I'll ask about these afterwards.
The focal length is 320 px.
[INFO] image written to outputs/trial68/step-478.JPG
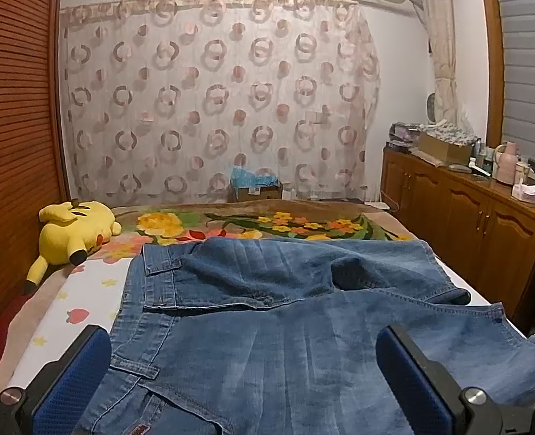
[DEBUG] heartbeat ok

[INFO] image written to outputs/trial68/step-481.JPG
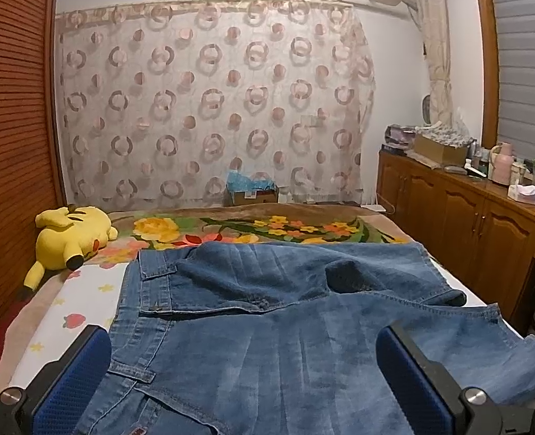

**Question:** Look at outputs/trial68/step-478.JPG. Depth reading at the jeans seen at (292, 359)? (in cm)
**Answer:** Approximately 30.2 centimeters

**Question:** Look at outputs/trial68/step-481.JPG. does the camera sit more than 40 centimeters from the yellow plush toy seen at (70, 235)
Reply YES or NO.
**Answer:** YES

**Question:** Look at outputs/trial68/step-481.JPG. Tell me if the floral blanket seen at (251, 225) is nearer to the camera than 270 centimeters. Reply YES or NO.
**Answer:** YES

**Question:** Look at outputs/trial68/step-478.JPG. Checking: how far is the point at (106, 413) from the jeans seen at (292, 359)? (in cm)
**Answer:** Approximately 19.0 centimeters

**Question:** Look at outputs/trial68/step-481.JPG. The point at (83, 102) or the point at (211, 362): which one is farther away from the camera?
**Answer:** The point at (83, 102)

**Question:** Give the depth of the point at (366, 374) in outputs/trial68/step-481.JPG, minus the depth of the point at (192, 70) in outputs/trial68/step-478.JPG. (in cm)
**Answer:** -166.3 centimeters

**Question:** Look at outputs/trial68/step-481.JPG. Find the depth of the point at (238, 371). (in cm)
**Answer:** Approximately 29.4 centimeters

